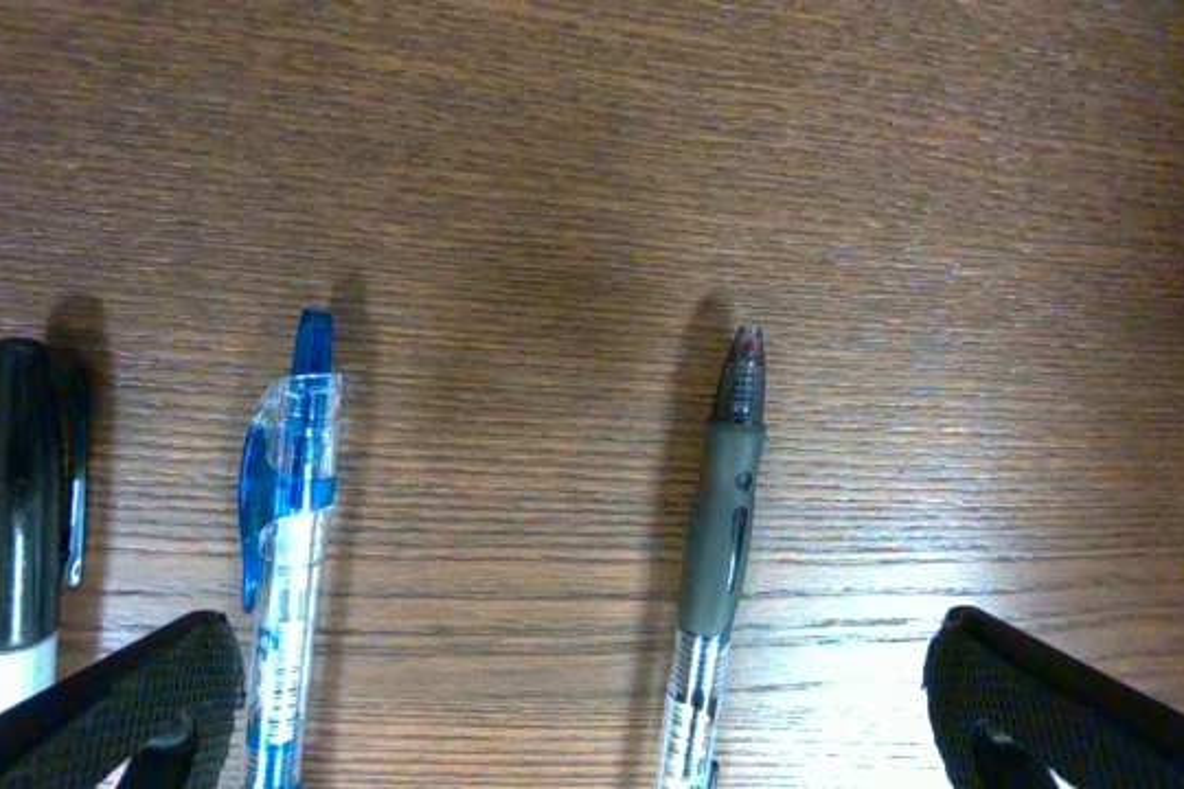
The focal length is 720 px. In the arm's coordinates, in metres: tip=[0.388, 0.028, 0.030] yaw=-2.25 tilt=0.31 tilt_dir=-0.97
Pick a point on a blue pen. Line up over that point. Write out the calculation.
Blue pen: pixel (294, 430)
Spot straight below the gripper: (571, 540)
Error right in the image ≈ -0.046 m
Error up in the image ≈ 0.023 m
Image right, in the arm's axes = (cos(yaw), sin(yaw)) = (cos(-2.25), sin(-2.25)) = (-0.628, -0.778)
Image up, in the arm's axes = (-sin(yaw), cos(yaw)) = (0.778, -0.628)
Move = error right × image right + error up × image up = -0.046 × (-0.628, -0.778) + 0.023 × (0.778, -0.628) = (0.047, 0.021) m
Target = tip + move = (0.388, 0.028) + (0.047, 0.021) = (0.435, 0.049) m
Distance to move = √(0.047² + 0.021²) = 0.051 m
Lined up before the move (within 0.02 m)? 0.051 ≥ 0.02, so no
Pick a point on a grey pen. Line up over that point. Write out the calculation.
Grey pen: pixel (722, 507)
Spot straight below the gripper: (571, 540)
Error right in the image ≈ 0.026 m
Error up in the image ≈ 0.009 m
Image right, in the arm's axes = (cos(yaw), sin(yaw)) = (cos(-2.25), sin(-2.25)) = (-0.628, -0.778)
Image up, in the arm's axes = (-sin(yaw), cos(yaw)) = (0.778, -0.628)
Move = error right × image right + error up × image up = 0.026 × (-0.628, -0.778) + 0.009 × (0.778, -0.628) = (-0.009, -0.026) m
Target = tip + move = (0.388, 0.028) + (-0.009, -0.026) = (0.379, 0.002) m
Distance to move = √((-0.009)² + (-0.026)²) = 0.028 m
Lined up before the move (within 0.02 m)? 0.028 ≥ 0.02, so no
